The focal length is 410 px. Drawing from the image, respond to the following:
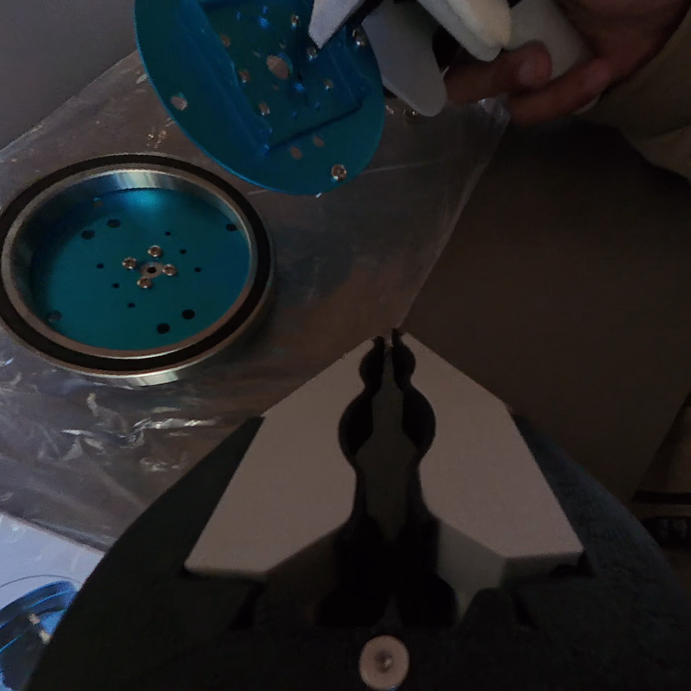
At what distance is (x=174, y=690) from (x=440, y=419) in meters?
0.07

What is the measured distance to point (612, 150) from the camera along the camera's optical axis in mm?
241

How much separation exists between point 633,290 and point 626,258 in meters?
0.02

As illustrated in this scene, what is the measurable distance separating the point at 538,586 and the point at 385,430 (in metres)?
0.10

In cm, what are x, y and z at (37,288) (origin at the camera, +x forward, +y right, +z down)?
(16.3, -10.7, -1.9)

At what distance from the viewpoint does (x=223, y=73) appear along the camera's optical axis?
0.13 meters

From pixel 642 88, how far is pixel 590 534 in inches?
9.12

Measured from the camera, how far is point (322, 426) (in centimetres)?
9.2

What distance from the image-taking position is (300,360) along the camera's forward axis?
0.17 metres

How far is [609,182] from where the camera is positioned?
23.0cm

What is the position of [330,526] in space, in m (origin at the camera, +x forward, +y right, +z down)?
(0.069, -0.002, 0.031)

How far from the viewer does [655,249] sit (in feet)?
0.70

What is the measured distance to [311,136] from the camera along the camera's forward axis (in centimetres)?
14.8

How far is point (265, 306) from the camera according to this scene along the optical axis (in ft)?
0.54

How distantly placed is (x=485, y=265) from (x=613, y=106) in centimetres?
11.2

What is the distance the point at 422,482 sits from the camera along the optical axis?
7.6 cm

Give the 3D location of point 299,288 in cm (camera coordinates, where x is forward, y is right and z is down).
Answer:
(18.1, -1.8, -2.3)
